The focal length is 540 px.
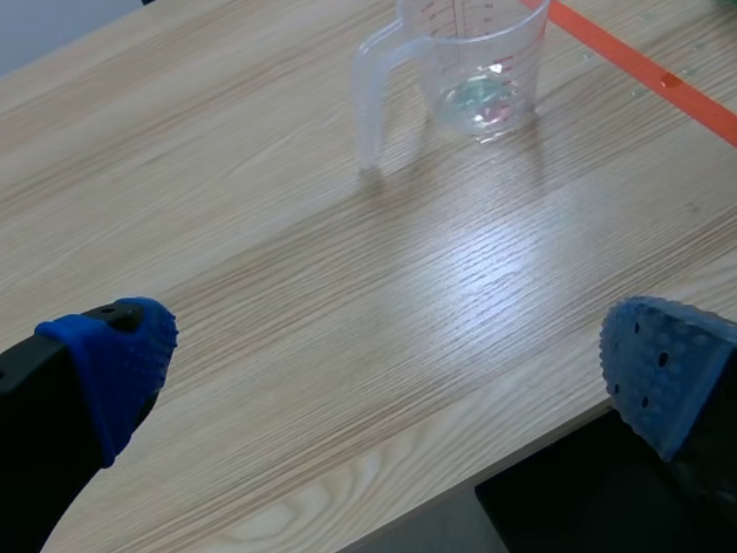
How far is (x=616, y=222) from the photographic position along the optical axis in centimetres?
32.5

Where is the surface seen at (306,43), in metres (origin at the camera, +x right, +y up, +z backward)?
(-0.055, 0.208, -0.487)

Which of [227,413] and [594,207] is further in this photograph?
[594,207]

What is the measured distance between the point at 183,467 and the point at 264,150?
243mm

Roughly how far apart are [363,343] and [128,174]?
26.0cm

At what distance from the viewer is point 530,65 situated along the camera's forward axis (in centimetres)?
34.5

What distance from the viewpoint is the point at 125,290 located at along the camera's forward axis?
369 mm

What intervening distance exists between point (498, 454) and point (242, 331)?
0.167m

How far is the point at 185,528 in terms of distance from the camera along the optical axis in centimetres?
27.1

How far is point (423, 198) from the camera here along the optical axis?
363 mm

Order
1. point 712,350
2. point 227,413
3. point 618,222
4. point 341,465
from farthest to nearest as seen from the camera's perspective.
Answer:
point 618,222 → point 227,413 → point 341,465 → point 712,350

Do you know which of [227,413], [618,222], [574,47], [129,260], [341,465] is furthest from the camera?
[574,47]

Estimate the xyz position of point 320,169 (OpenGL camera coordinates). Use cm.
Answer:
(-3.5, 7.8, -39.6)

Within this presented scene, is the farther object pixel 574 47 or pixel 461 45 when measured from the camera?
pixel 574 47

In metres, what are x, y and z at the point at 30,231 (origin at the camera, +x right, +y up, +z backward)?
(-0.272, 0.037, -0.422)

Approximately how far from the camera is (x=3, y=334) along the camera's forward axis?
0.368 meters

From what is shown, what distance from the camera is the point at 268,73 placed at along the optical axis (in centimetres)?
47.4

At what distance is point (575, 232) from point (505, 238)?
1.59 inches

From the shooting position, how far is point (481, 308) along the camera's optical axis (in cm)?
31.1

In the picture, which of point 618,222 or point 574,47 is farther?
point 574,47

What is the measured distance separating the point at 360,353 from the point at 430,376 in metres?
0.043

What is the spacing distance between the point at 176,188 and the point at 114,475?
0.219 meters

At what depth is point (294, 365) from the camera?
1.027 ft
